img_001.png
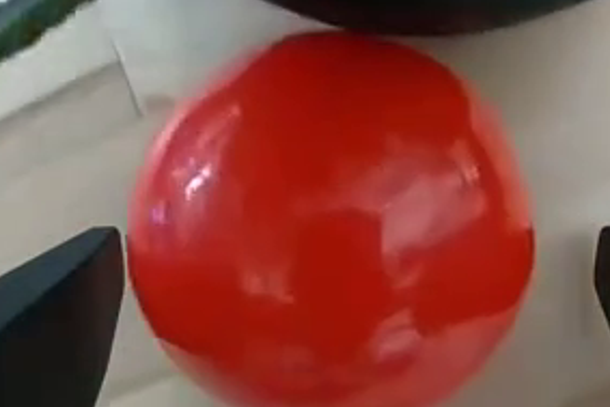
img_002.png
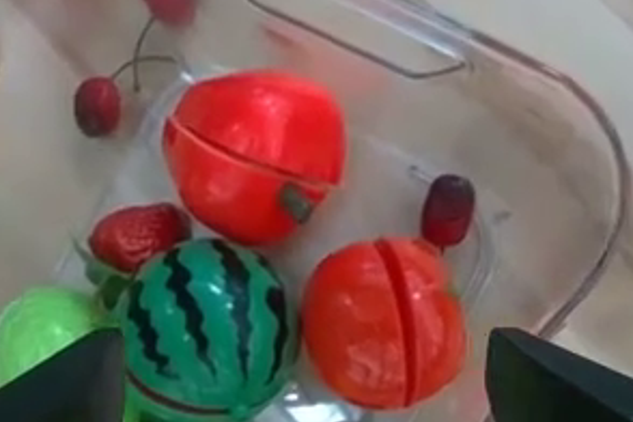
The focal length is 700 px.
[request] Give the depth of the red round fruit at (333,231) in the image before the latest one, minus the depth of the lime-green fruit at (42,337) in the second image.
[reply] -153 millimeters
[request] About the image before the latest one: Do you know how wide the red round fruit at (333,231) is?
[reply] 49 millimeters
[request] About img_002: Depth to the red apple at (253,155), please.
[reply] 218 millimeters
